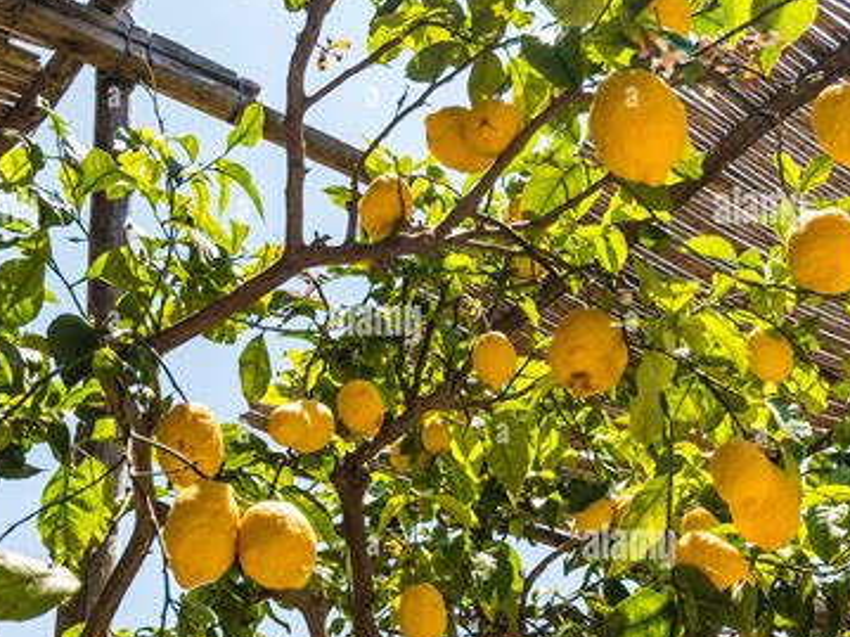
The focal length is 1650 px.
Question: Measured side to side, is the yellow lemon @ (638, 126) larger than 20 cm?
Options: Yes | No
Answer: No

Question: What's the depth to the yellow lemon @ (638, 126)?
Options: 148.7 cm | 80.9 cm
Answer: 148.7 cm

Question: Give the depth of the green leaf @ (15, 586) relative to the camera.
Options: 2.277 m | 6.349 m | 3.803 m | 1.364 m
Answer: 1.364 m

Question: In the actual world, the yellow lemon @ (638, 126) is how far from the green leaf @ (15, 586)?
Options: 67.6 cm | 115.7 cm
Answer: 67.6 cm

